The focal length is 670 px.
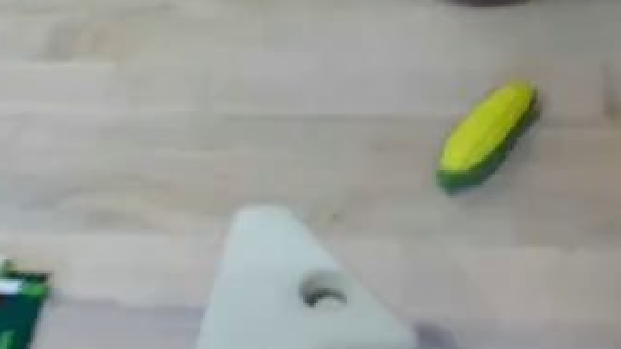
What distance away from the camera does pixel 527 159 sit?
427 mm

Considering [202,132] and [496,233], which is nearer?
[496,233]

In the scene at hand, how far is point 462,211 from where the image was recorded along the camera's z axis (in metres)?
0.430

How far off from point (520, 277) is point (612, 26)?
0.189 metres

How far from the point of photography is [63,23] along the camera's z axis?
22.82 inches

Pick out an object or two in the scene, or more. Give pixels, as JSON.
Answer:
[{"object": "bare white blocky plastic holder", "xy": [283, 314]}]

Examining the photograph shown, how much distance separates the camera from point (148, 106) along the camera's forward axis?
52.8cm

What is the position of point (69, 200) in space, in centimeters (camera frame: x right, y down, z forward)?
(-17.0, 1.7, 52.1)

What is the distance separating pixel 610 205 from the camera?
402mm

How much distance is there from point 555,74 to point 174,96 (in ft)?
0.921

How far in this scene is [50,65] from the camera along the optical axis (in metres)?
0.568

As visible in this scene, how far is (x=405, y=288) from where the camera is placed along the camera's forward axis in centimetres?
42.6

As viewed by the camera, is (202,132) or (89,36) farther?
(89,36)

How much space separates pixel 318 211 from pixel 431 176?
0.261ft

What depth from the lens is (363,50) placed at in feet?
1.610

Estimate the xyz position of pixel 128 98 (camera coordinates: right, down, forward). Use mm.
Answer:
(-136, -58, 536)

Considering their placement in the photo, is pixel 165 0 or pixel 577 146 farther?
pixel 165 0

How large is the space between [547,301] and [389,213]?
11.5 centimetres
